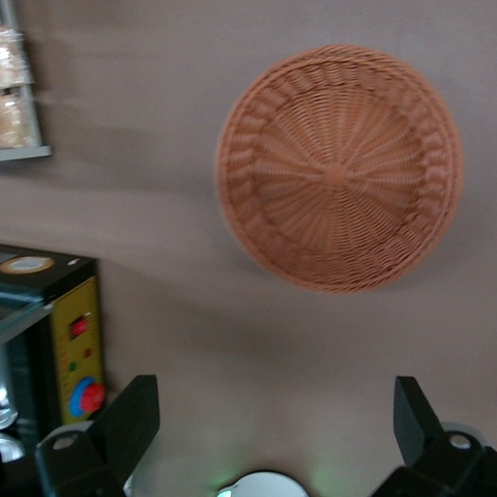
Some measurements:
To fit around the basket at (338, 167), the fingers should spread 29.2 cm.
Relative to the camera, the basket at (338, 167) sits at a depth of 51.7 cm.
